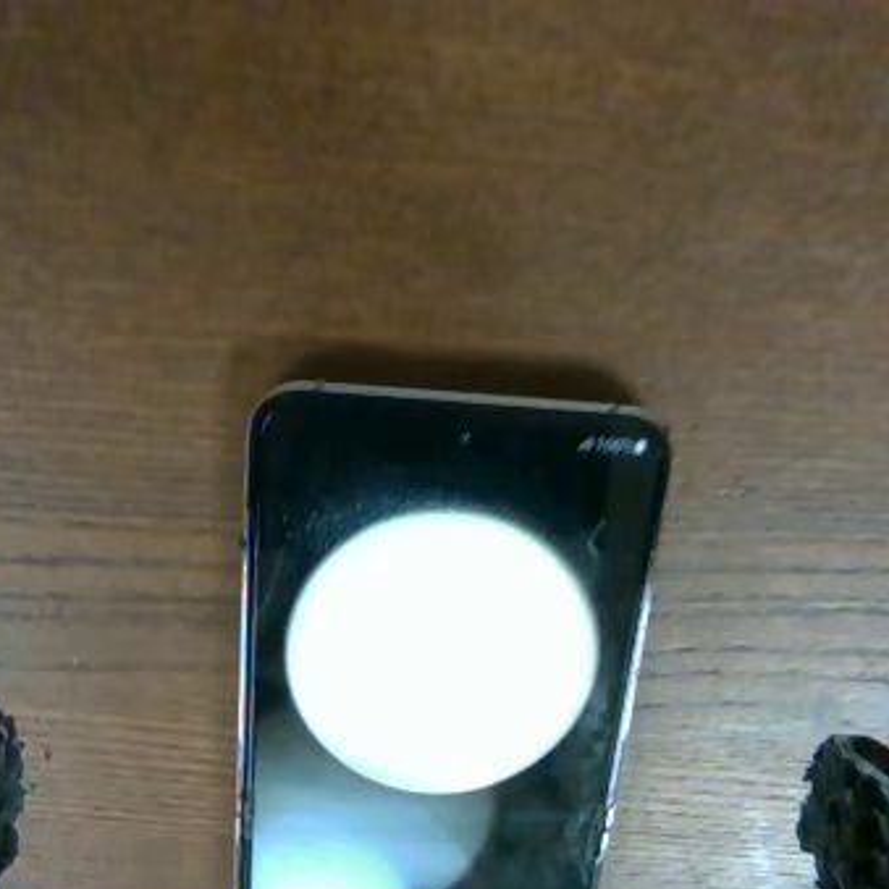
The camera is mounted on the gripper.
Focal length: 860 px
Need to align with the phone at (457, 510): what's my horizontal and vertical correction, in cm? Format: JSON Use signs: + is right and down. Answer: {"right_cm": 0.5, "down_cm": -0.2}
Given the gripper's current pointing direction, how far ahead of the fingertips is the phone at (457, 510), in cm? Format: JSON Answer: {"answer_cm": 5.8}
